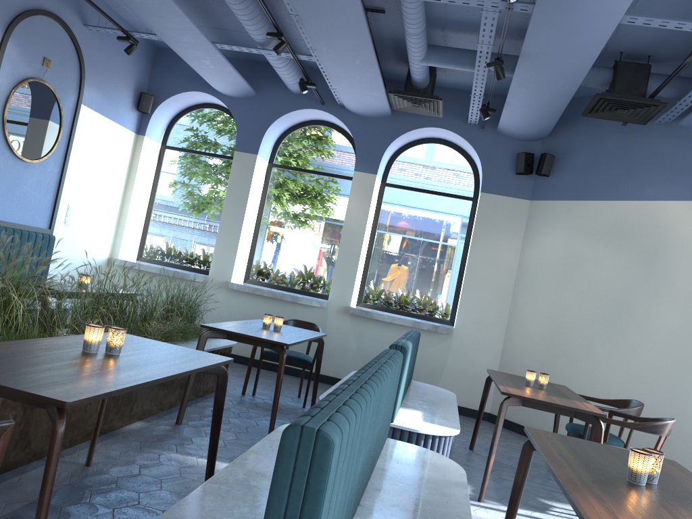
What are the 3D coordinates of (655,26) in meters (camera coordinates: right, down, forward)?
(2.19, -1.65, 4.24)

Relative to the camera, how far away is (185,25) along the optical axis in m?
5.84

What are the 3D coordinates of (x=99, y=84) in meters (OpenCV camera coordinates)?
(-2.92, -2.07, 7.08)

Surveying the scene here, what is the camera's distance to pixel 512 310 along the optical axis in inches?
280

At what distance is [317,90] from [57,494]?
5.48 metres

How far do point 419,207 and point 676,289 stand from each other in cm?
327

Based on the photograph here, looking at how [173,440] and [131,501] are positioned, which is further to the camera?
[173,440]

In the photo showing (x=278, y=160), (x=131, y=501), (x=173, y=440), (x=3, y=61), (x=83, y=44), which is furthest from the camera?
(x=278, y=160)

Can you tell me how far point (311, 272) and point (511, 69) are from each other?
12.1ft

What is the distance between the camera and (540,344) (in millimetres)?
6710

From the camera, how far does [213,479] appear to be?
2253mm

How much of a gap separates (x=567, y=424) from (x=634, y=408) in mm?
599

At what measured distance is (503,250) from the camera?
7207 millimetres

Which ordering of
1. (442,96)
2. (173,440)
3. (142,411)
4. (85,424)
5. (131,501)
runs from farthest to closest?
(442,96)
(142,411)
(173,440)
(85,424)
(131,501)

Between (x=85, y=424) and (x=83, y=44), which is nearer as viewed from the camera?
(x=85, y=424)

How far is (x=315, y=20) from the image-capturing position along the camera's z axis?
5049 millimetres

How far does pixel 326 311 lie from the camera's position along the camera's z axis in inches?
295

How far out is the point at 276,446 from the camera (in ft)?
9.30

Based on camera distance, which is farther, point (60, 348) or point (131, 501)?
point (131, 501)

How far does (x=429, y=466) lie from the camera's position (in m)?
3.01

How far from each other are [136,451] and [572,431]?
133 inches

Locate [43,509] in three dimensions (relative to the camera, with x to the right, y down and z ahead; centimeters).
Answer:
(-90, 75, 179)

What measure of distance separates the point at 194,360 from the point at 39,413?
0.96 metres
